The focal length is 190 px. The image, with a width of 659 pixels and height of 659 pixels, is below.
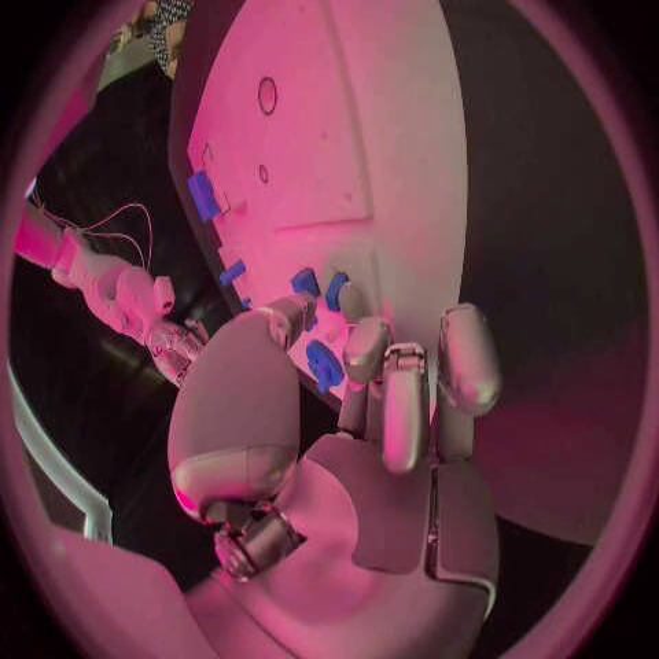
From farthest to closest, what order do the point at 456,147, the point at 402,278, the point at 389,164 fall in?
the point at 402,278, the point at 389,164, the point at 456,147

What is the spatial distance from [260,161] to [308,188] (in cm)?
5.5

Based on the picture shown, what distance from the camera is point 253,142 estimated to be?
0.113m

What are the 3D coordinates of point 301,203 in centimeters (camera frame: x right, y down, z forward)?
(-2.2, -7.1, 12.0)

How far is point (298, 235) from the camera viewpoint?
144mm

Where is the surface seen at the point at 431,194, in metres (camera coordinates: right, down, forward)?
(0.048, -0.052, 0.073)

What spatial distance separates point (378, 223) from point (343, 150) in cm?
3.8

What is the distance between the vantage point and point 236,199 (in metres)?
0.165

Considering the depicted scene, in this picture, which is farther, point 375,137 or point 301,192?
point 301,192

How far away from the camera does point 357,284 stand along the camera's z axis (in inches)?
4.98

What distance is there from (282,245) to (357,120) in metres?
0.115

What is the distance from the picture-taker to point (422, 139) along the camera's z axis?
61 millimetres

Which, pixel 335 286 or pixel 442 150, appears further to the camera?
pixel 335 286

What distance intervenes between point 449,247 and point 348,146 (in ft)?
0.219

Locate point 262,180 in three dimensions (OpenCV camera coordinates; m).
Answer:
(-0.058, -0.100, 0.132)

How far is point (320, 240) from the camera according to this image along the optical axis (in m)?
0.130

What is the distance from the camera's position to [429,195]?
0.242 ft

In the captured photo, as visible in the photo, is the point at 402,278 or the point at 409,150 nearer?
the point at 409,150

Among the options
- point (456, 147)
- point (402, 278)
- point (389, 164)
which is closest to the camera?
point (456, 147)

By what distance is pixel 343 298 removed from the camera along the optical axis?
0.397ft

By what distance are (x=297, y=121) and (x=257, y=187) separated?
7.5 centimetres

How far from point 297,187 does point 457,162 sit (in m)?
0.099

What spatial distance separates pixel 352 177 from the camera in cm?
8.7
